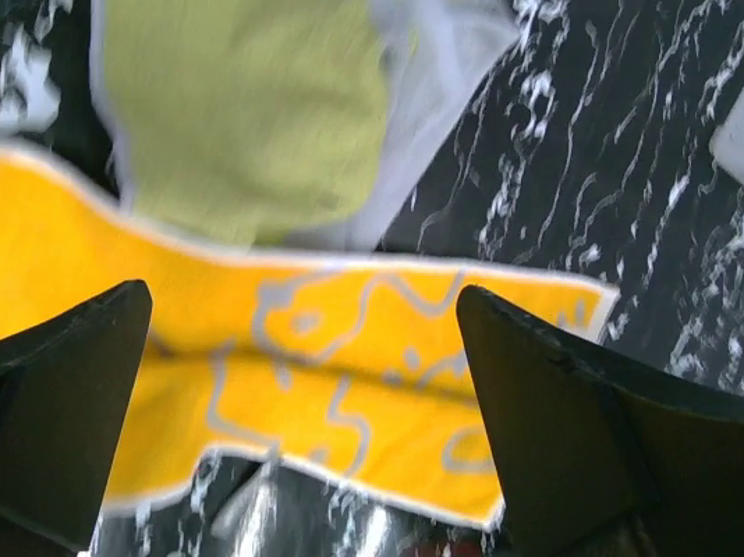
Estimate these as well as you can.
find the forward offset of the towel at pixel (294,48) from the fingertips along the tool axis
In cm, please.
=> Approximately 14.7 centimeters.
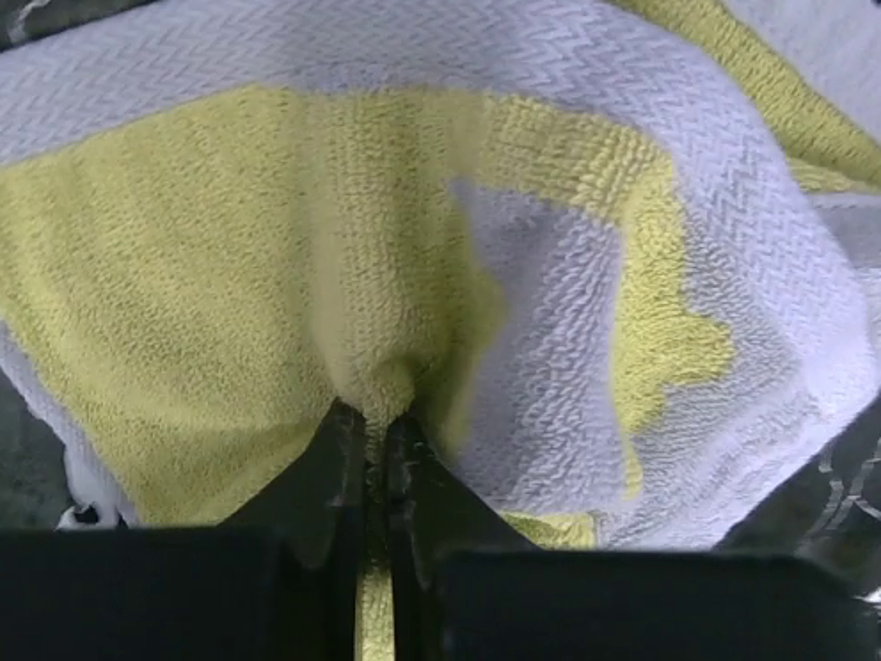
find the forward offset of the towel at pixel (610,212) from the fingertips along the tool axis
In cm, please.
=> Approximately 0.5 centimeters.
